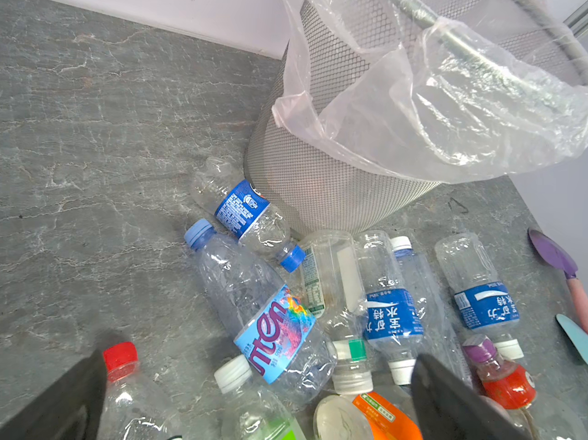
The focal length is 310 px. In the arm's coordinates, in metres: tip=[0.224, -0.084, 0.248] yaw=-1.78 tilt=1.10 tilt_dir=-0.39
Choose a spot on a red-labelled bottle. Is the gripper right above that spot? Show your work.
Red-labelled bottle: at (506, 381)
Where the gripper would land: (160, 410)
Gap right in the image ≈ 0.403 m
Gap up in the image ≈ 0.029 m
Image right, in the arm's axes = (cos(yaw), sin(yaw)) = (cos(-1.78), sin(-1.78)) = (-0.208, -0.978)
Image up, in the arm's axes = (-sin(yaw), cos(yaw)) = (0.978, -0.208)
Move = gap right × image right + gap up × image up = 0.403 × (-0.208, -0.978) + 0.029 × (0.978, -0.208) = (-0.055, -0.400) m
Target = tip + move = (0.224, -0.084) + (-0.055, -0.400) = (0.169, -0.484) m
Distance to move = √((-0.055)² + (-0.400)²) = 0.404 m
Lined up (within 0.02 m)? 0.404 ≥ 0.02, so no
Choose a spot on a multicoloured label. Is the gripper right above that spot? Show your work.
Multicoloured label: at (270, 339)
Where the gripper would land: (160, 410)
Gap right in the image ≈ 0.091 m
Gap up in the image ≈ 0.053 m
Image right, in the arm's axes = (cos(yaw), sin(yaw)) = (cos(-1.78), sin(-1.78)) = (-0.208, -0.978)
Image up, in the arm's axes = (-sin(yaw), cos(yaw)) = (0.978, -0.208)
Move = gap right × image right + gap up × image up = 0.091 × (-0.208, -0.978) + 0.053 × (0.978, -0.208) = (0.033, -0.100) m
Target = tip + move = (0.224, -0.084) + (0.033, -0.100) = (0.257, -0.184) m
Distance to move = √(0.033² + (-0.100)²) = 0.105 m
Lined up (within 0.02 m)? 0.105 ≥ 0.02, so no
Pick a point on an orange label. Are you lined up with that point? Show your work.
Orange label: at (396, 432)
Where the gripper would land: (160, 410)
Gap right in the image ≈ 0.212 m
Gap up in the image ≈ -0.015 m
Image right, in the arm's axes = (cos(yaw), sin(yaw)) = (cos(-1.78), sin(-1.78)) = (-0.208, -0.978)
Image up, in the arm's axes = (-sin(yaw), cos(yaw)) = (0.978, -0.208)
Move = gap right × image right + gap up × image up = 0.212 × (-0.208, -0.978) + (-0.015) × (0.978, -0.208) = (-0.059, -0.204) m
Target = tip + move = (0.224, -0.084) + (-0.059, -0.204) = (0.165, -0.288) m
Distance to move = √((-0.059)² + (-0.204)²) = 0.212 m
Lined up (within 0.02 m)? 0.212 ≥ 0.02, so no
